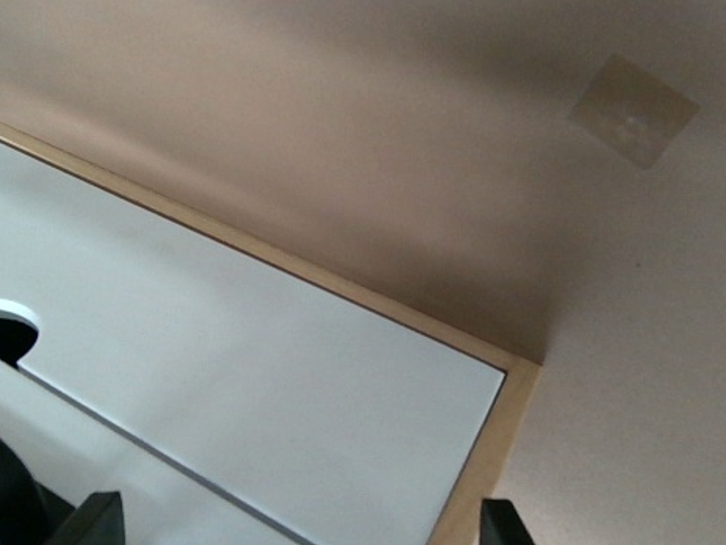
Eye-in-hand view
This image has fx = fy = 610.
Depth estimate for the surface at [144, 230], please. In inches, please.
9.9
Tell me the distance from the viewpoint to the surface at [452, 461]. In inches, please.
7.3
Check which of the surface at [438, 33] and the surface at [617, 462] is farther from the camera.
surface at [617, 462]
Can you tell me which is farther away, the surface at [510, 509] or the surface at [449, 143]?
surface at [449, 143]
